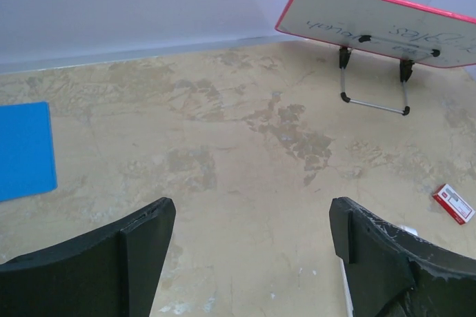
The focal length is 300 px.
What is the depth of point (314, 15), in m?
0.49
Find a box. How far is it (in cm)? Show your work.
Position in the image: (454, 202)
Opposite edges: (438, 188), (469, 219)
Size in the image = √((469 - 438)² + (219 - 188)²) = 44 px
True size ≈ 7.5 cm
Depth = focal length × true size / size in the image = 300 × 7.5 / 44 = 51.1 cm
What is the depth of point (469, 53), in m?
0.53
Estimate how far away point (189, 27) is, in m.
0.59
